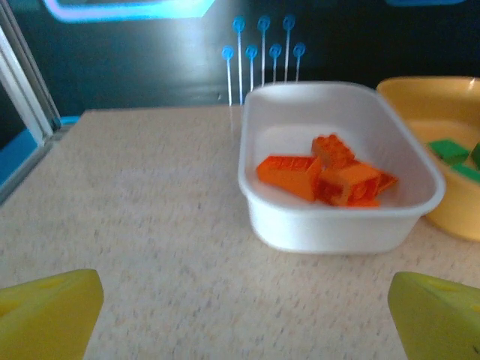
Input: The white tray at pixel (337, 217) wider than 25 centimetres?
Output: no
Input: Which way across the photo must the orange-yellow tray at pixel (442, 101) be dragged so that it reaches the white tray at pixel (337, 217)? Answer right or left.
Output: left
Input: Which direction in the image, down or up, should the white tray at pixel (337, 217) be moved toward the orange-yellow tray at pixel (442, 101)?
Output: up
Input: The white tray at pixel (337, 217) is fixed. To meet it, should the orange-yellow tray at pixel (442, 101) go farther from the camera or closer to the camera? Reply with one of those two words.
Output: closer
